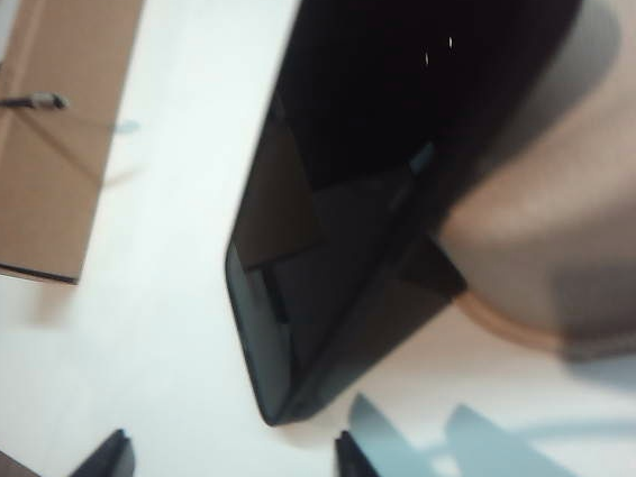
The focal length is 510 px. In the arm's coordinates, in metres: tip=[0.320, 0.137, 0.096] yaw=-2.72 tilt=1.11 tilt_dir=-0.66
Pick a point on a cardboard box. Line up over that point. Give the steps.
Cardboard box: at (37, 168)
Spot straight below the gripper: (440, 452)
Gap right in the picture ≈ -0.243 m
Gap up in the picture ≈ 0.165 m
Picture right, in the arm's axes = (cos(yaw), sin(yaw)) = (cos(-2.72), sin(-2.72)) = (-0.912, -0.409)
Picture up, in the arm's axes = (-sin(yaw), cos(yaw)) = (0.409, -0.912)
Move = gap right * picture right + gap up * picture up = -0.243 * (-0.912, -0.409) + 0.165 * (0.409, -0.912) = (0.289, -0.051) m
Target = tip + move = (0.320, 0.137) + (0.289, -0.051) = (0.609, 0.086) m
Distance to move = sqrt(0.289^2 + (-0.051)^2) = 0.293 m
Lined up before the move (within 0.02 m)? 0.293 >= 0.02, so no
